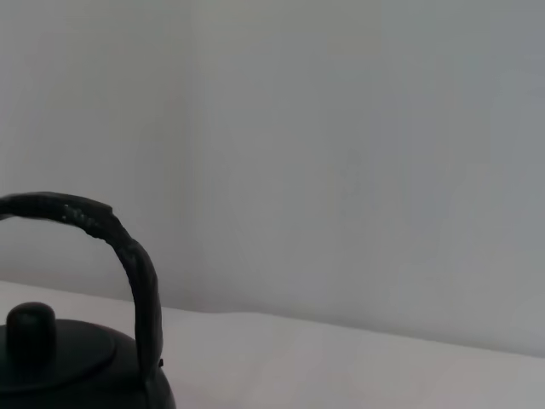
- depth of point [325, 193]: 51 centimeters.
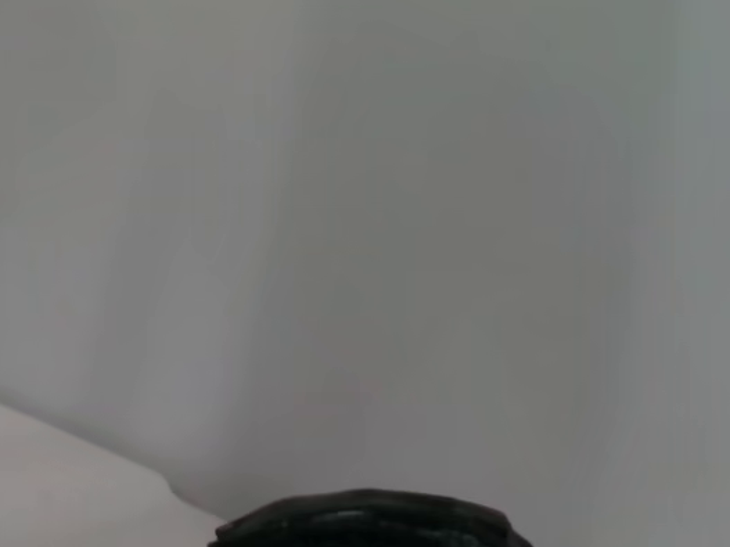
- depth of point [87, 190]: 69 centimeters.
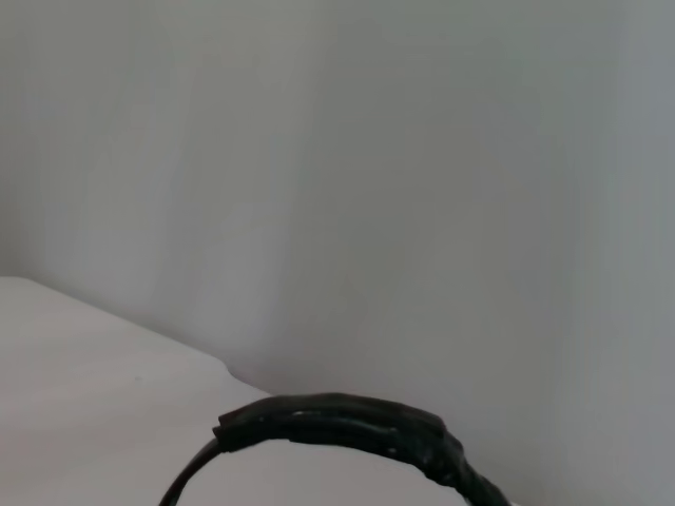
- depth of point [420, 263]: 50 centimeters.
